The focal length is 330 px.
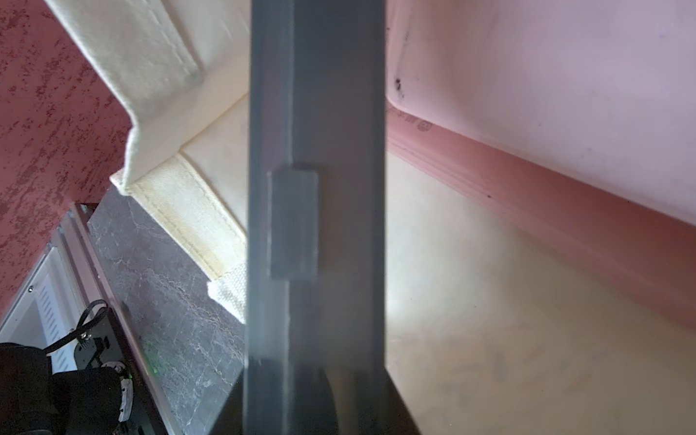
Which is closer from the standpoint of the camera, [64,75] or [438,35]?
[438,35]

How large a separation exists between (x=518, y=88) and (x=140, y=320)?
1.349 feet

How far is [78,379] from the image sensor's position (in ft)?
0.962

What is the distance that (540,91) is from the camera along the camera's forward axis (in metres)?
0.159

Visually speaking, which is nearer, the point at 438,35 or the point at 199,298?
the point at 438,35

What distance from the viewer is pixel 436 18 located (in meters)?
0.178

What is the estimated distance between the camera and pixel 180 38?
0.095 metres

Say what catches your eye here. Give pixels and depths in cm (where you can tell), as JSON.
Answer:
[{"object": "pink box", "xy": [603, 75], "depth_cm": 14.4}, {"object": "long dark grey pencil case", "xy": [314, 152]}]

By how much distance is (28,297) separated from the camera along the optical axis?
46.4 centimetres

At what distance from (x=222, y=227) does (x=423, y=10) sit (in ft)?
0.517

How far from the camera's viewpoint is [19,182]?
410 mm

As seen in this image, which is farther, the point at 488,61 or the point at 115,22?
the point at 488,61

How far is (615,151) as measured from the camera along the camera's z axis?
0.151 meters

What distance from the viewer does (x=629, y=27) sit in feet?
0.442

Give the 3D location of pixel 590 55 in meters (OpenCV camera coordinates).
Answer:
(0.099, -0.063, 0.144)

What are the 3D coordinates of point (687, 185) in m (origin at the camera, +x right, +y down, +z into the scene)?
(0.127, -0.012, 0.142)

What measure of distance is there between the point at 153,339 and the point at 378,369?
0.371 meters

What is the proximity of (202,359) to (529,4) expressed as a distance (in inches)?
13.79
